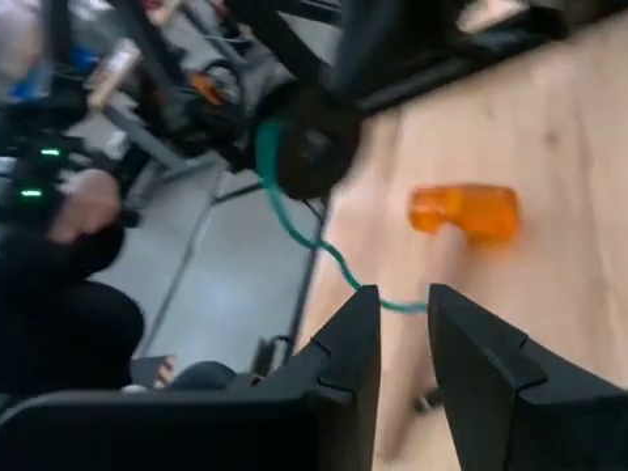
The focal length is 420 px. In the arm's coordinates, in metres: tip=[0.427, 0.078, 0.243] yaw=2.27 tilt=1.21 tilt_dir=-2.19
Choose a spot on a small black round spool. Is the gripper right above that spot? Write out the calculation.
Small black round spool: at (319, 119)
Spot straight below the gripper: below the image
Gap right in the image ≈ -0.044 m
Gap up in the image ≈ 0.144 m
Image right, in the arm's axes = (cos(yaw), sin(yaw)) = (cos(2.27), sin(2.27)) = (-0.644, 0.765)
Image up, in the arm's axes = (-sin(yaw), cos(yaw)) = (-0.765, -0.644)
Move = gap right * image right + gap up * image up = -0.044 * (-0.644, 0.765) + 0.144 * (-0.765, -0.644) = (-0.082, -0.126) m
New position = tip + move = (0.427, 0.078) + (-0.082, -0.126) = (0.345, -0.048) m
Length of the move = sqrt((-0.082)^2 + (-0.126)^2) = 0.150 m
Lined up (within 0.02 m)? 0.150 >= 0.02, so no
